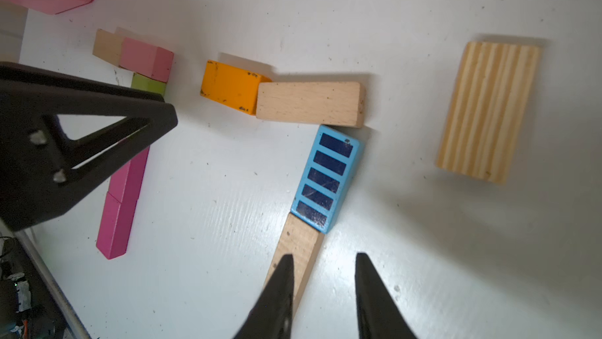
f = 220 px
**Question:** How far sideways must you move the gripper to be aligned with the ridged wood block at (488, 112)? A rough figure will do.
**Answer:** right 83mm

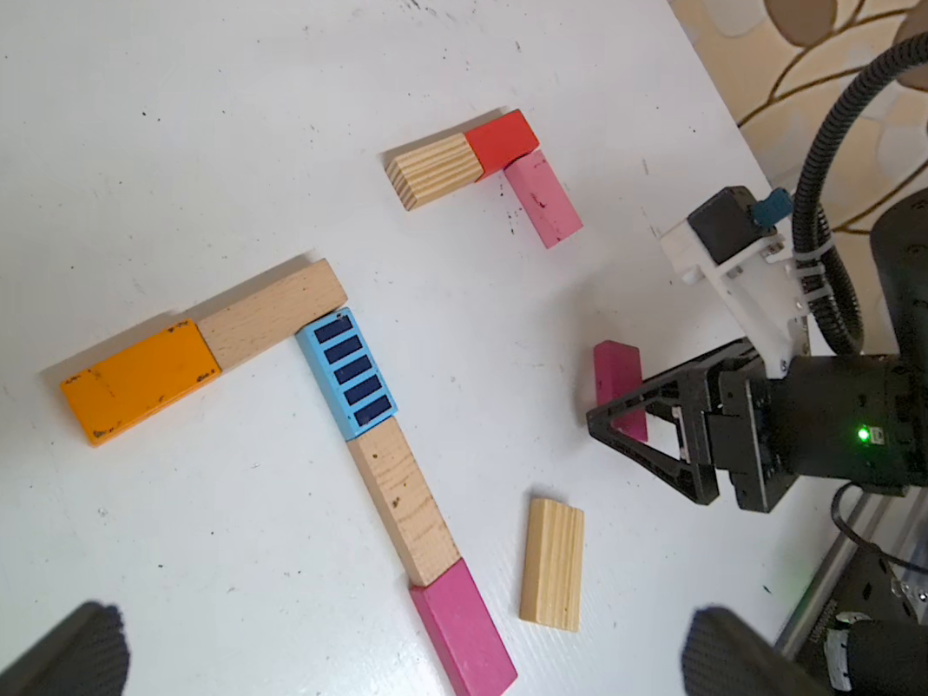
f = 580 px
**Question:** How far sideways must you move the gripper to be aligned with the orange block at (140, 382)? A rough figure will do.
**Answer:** left 114mm

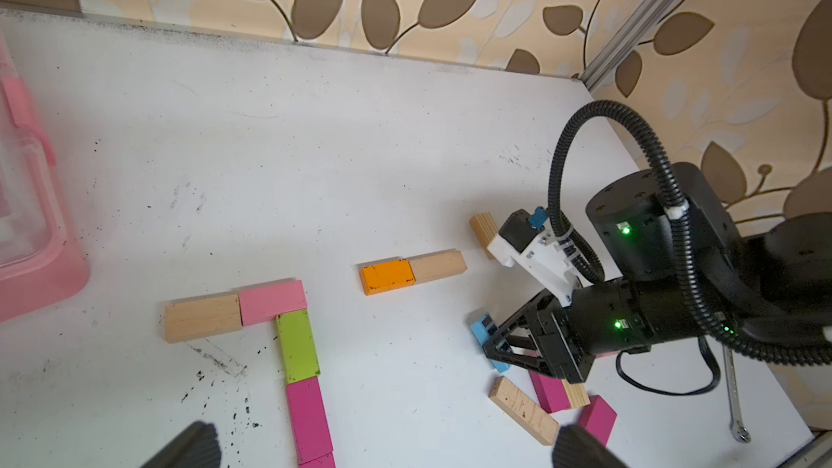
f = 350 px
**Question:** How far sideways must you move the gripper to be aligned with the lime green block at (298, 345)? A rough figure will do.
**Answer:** left 83mm

